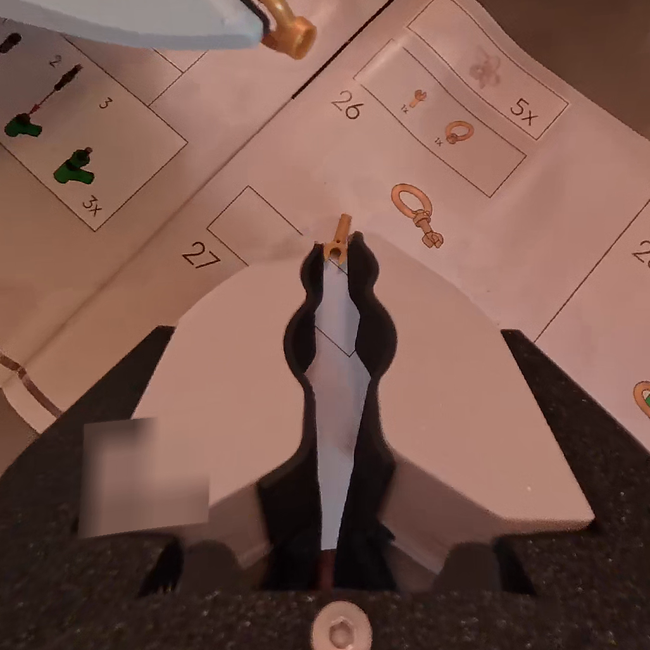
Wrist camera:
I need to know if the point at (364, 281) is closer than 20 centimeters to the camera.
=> yes
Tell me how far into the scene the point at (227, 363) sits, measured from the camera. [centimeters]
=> 8.8 centimeters
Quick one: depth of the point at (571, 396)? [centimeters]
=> 8.0 centimeters
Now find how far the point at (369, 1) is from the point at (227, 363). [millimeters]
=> 131 millimeters
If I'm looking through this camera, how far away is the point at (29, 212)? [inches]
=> 5.9 inches
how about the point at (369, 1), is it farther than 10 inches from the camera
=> no
